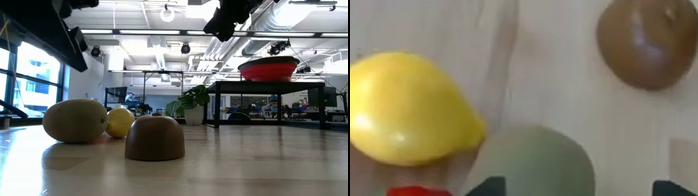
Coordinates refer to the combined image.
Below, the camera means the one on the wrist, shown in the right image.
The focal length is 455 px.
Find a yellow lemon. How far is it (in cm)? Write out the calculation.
Location: (401, 108)
Opposite edges: (378, 54), (427, 162)
Size in the image = sqrt((427 - 378)^2 + (162 - 54)^2) = 119 px
True size: about 4.5 cm
Distance = focal length * true size / size in the image = 455 * 4.5 / 119 = 17.2 cm
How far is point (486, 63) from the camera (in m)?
0.214
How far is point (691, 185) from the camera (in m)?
0.218
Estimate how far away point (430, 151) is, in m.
0.168
